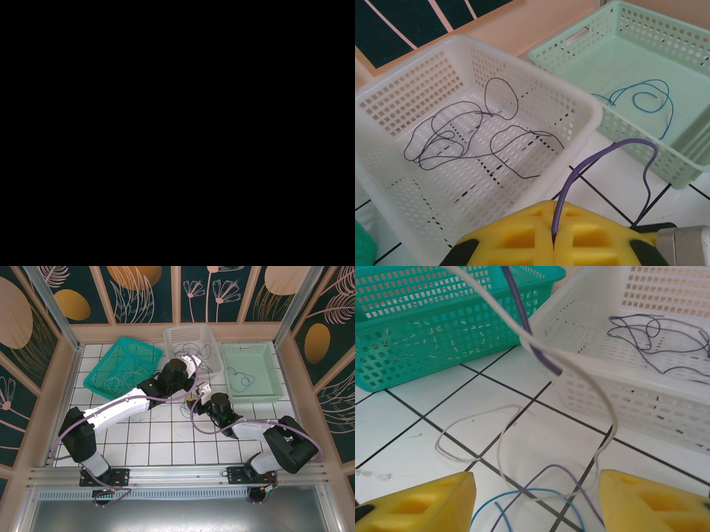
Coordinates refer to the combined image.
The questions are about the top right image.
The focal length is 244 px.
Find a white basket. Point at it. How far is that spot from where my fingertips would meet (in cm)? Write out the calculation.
Where the fingertips would meet: at (554, 212), depth ≈ 9.4 cm
White basket: at (534, 74), depth ≈ 36.6 cm
Ahead = object depth − fingertip depth = 36.6 − 9.4 = 27.2 cm
Right of the fingertips ≈ -2.6 cm
Down from the fingertips ≈ -10.9 cm
Straight-line distance = √(ahead² + right² + down²) = √(27.2² + (-2.6)² + (-10.9)²) = 29.4 cm
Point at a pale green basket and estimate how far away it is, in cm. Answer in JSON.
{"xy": [564, 45], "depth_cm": 48.0}
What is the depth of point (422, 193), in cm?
37.2
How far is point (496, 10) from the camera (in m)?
0.496
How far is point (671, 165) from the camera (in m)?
0.310
